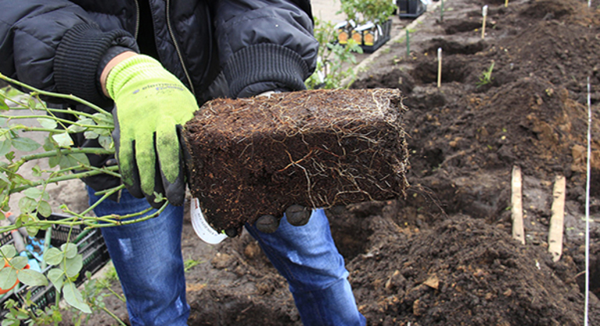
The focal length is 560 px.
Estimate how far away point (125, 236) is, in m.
0.801
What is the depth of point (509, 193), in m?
1.273
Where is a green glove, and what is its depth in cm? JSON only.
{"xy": [150, 128], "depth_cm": 66.1}
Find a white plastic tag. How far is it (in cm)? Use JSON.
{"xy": [203, 225], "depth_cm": 78.7}
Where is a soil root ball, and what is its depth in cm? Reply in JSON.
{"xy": [294, 153], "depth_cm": 66.9}
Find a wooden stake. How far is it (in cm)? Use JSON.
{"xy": [557, 219], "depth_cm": 117.0}
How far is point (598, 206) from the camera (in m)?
1.201
